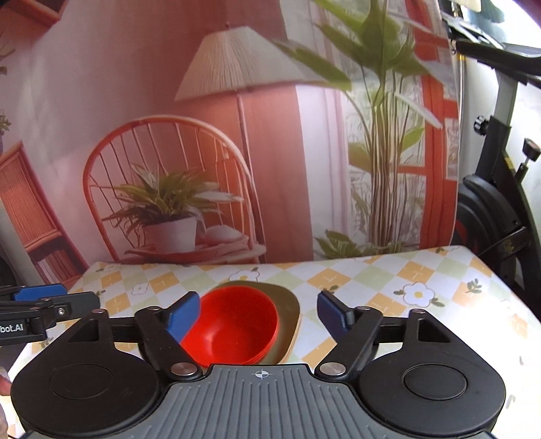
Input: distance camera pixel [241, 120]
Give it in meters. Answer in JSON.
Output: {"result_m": 0.445}
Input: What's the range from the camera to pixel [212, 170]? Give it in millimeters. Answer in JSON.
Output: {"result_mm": 505}
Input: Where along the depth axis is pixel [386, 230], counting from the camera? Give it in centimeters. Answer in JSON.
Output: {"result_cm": 56.1}
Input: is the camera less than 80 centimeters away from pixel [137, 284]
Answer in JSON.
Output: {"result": true}
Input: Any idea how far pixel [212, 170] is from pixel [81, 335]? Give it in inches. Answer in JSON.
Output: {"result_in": 18.5}
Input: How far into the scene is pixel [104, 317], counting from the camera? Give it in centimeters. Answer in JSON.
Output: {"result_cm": 7.8}
